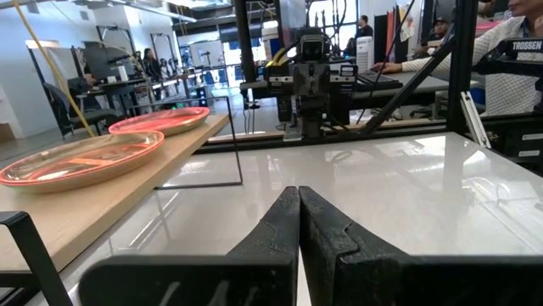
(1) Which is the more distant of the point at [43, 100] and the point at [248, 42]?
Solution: When the point at [43, 100] and the point at [248, 42] are compared by camera distance, the farther is the point at [43, 100].
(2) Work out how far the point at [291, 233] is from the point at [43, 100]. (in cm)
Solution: The point at [291, 233] and the point at [43, 100] are 660.5 cm apart.
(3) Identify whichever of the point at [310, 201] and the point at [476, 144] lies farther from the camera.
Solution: Depth comparison of the point at [310, 201] and the point at [476, 144]: the farther is the point at [476, 144].
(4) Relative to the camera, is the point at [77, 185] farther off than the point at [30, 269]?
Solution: yes
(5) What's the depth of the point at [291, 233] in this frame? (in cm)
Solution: The z-distance from the camera to the point at [291, 233] is 6.9 cm.
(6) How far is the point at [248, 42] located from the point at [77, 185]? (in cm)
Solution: In the real scene, the point at [248, 42] and the point at [77, 185] are separated by 95.5 cm, point to point.
